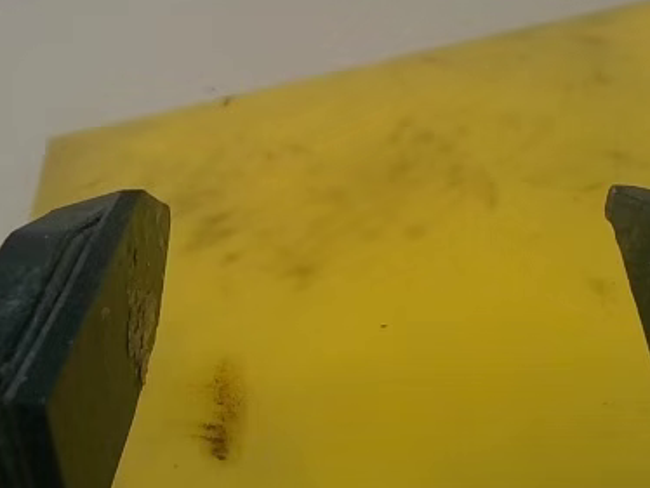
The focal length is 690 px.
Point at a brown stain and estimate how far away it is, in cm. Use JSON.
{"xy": [221, 431], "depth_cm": 19.1}
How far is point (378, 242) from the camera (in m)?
0.24
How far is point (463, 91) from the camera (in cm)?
30.2
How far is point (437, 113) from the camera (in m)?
0.29
